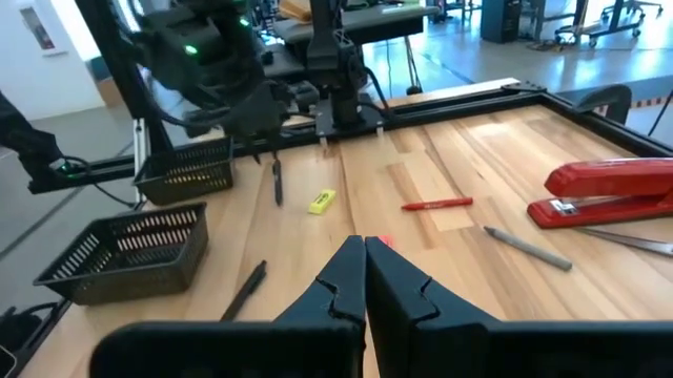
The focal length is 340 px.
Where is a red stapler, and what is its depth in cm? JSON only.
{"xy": [608, 190], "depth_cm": 34.1}
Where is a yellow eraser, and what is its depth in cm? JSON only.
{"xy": [323, 200], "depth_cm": 47.7}
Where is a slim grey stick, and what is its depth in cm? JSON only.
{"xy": [554, 260], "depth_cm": 32.0}
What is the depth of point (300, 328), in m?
0.035
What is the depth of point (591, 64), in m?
3.029
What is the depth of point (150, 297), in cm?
37.4
